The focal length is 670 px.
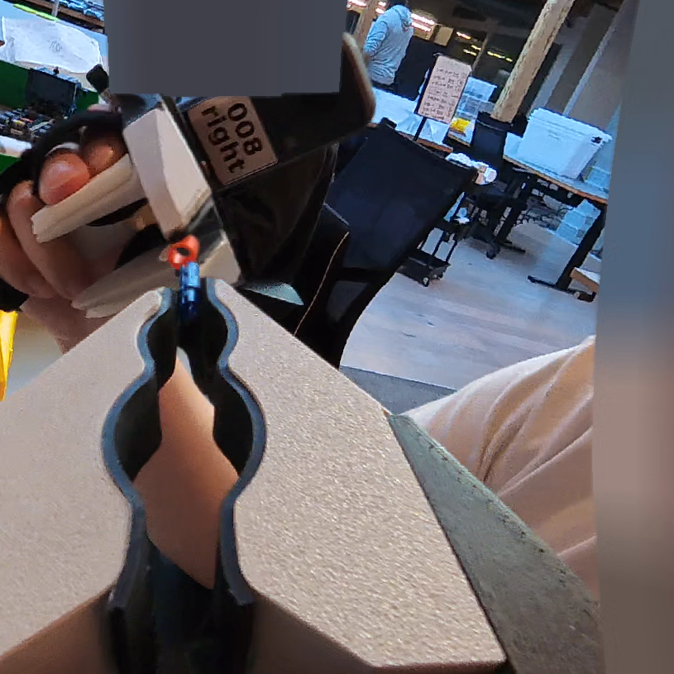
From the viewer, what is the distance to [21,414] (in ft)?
0.29

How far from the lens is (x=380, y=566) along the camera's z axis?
0.08 m

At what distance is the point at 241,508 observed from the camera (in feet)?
0.26

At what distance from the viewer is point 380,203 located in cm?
151.0

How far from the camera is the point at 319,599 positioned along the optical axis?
0.07m

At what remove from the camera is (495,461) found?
0.41 metres

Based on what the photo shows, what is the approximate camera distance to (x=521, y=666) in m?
0.07

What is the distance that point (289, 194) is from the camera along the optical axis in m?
1.39

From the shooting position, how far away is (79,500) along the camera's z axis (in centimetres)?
7.7
